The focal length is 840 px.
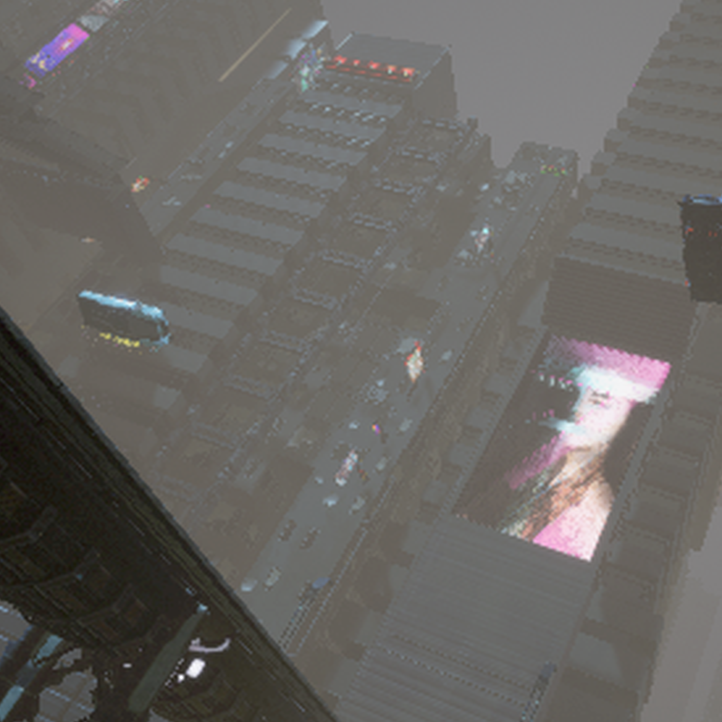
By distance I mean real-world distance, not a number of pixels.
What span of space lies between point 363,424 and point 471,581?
1393cm

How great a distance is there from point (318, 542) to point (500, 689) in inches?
559

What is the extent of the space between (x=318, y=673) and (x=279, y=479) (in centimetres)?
1378

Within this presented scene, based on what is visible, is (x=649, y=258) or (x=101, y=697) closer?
(x=101, y=697)

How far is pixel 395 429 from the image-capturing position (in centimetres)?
5230

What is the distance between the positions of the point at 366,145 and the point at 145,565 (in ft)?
183

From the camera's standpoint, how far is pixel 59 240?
254 feet

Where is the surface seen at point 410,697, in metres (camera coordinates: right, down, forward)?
(2.46, 16.44, 39.43)

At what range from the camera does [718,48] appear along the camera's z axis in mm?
63772

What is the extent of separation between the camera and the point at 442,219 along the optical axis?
6588 cm

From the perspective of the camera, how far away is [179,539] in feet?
49.6

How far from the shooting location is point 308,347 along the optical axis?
55805 mm

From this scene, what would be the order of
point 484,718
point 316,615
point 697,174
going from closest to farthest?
point 484,718 < point 316,615 < point 697,174

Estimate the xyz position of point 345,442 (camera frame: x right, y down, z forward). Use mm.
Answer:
(-734, 5204, 52469)

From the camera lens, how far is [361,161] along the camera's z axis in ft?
215

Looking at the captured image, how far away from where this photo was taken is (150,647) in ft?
56.3

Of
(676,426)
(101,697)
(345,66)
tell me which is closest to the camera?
(101,697)

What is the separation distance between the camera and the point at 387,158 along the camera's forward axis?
66.6 meters

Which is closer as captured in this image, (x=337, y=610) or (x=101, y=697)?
(x=101, y=697)

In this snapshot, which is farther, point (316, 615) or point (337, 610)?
point (337, 610)

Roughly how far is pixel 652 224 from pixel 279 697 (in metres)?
41.9

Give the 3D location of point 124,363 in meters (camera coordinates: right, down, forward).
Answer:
(-14.63, 0.54, 57.20)

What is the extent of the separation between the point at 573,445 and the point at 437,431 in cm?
1849
